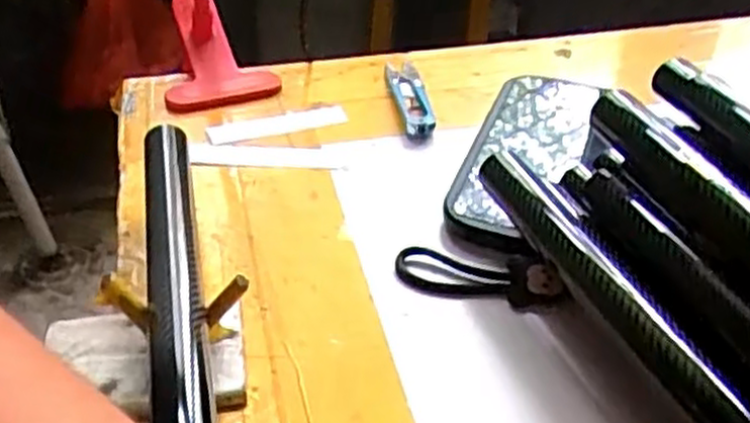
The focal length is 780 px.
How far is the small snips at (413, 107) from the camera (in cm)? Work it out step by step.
Endpoints: (391, 64), (420, 142)
Physical span: about 5.5 cm
Span in pixels = sqrt((420 - 391)^2 + (142 - 64)^2) = 83 px
Distance from the camera = focal length * physical span / span in pixels = 780 * 5.5 / 83 = 51.7 cm
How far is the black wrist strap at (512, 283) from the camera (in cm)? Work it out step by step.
Endpoints: (395, 270), (565, 286)
Physical span: about 8.0 cm
Span in pixels = sqrt((565 - 395)^2 + (286 - 270)^2) = 171 px
Distance from the camera = focal length * physical span / span in pixels = 780 * 8.0 / 171 = 36.5 cm
